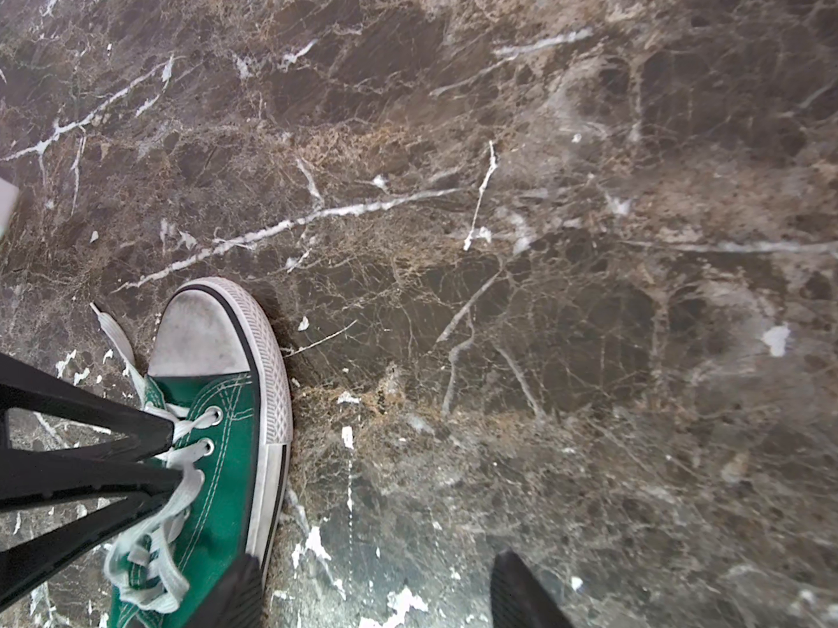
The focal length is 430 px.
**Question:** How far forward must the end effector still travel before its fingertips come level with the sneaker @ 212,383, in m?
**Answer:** 0.133 meters

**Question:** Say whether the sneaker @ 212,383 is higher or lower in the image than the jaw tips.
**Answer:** higher

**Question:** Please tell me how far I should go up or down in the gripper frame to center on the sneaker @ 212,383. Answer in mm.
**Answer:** down: 38 millimeters

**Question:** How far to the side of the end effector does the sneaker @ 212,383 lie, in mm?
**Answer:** left: 84 millimeters

